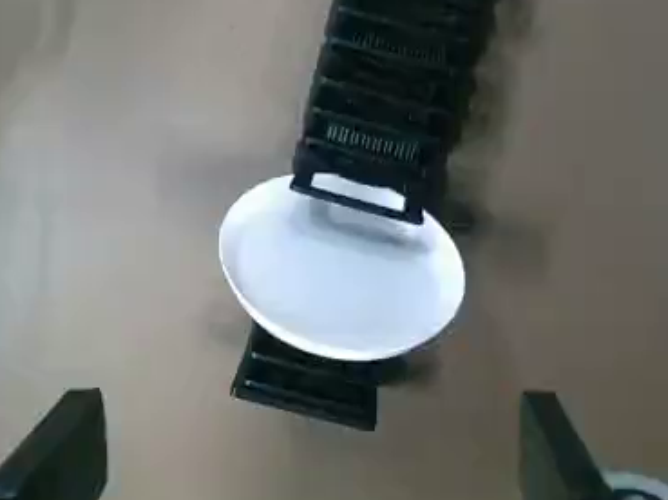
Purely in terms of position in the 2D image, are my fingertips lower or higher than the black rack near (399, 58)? lower
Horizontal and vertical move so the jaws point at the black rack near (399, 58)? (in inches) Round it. right: 2in and up: 3in
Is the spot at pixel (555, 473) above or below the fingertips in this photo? below
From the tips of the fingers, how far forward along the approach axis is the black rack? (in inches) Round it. 16in
